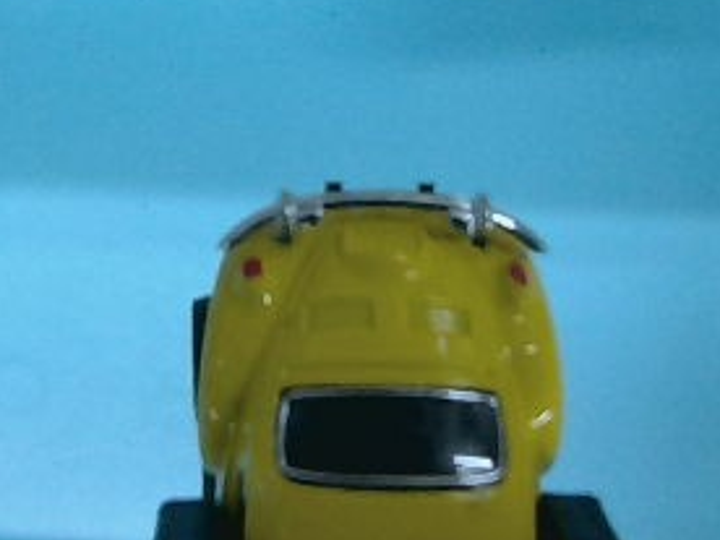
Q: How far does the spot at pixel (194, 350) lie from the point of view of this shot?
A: 18.8 cm.
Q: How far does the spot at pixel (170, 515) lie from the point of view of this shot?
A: 15.5 cm.
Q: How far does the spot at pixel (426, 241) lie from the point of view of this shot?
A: 16.2 cm.
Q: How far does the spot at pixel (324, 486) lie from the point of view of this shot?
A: 14.9 cm.
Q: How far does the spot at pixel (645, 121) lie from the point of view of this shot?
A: 29.6 cm.
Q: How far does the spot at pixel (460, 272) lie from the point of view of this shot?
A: 16.0 cm.
